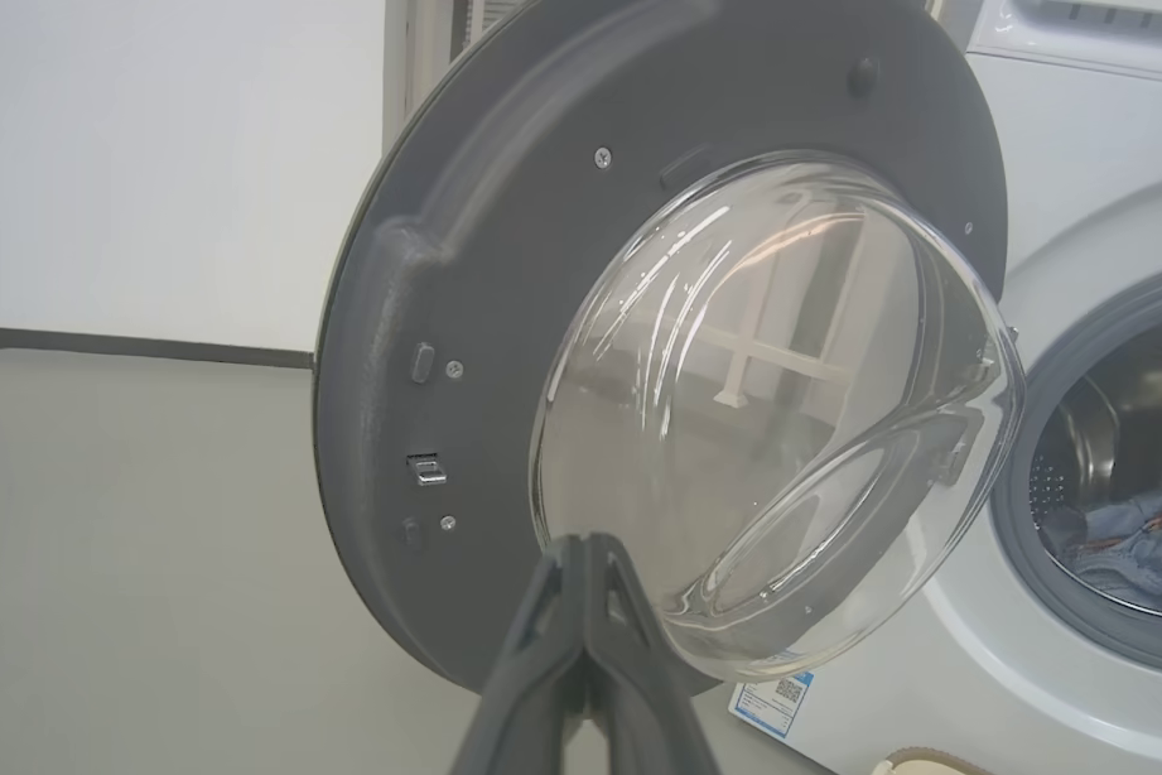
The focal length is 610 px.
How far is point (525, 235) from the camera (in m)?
0.24
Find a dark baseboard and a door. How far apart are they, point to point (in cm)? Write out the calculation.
Dark baseboard: at (47, 341), depth ≈ 134.3 cm
Door: at (666, 341), depth ≈ 27.0 cm
Difference in the image plane ≈ 130.9 cm
Depth difference = 134.3 - 27.0 = 107.3 cm
Distance = sqrt(difference in the image plane^2 + depth difference^2) = sqrt(130.9^2 + 107.3^2) = 169.3 cm
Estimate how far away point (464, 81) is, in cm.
23.1
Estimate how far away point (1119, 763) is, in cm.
49.5
